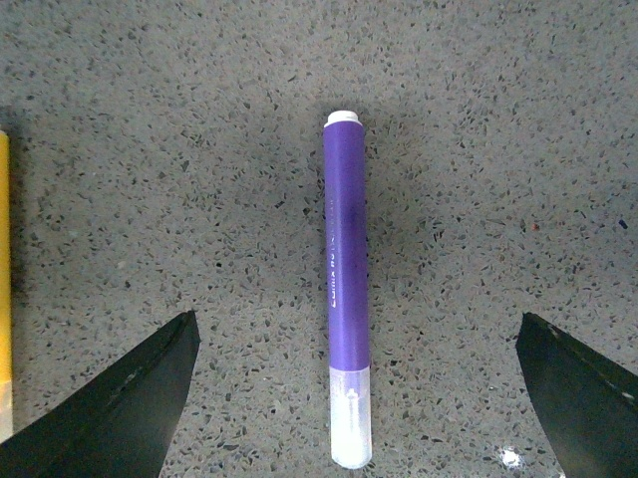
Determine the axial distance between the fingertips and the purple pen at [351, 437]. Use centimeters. Roughly 1.4 cm.
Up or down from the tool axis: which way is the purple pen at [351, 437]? Down.
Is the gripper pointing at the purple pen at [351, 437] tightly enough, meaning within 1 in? No.
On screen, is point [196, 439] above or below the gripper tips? Below.
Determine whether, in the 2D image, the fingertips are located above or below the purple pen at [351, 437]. Above.
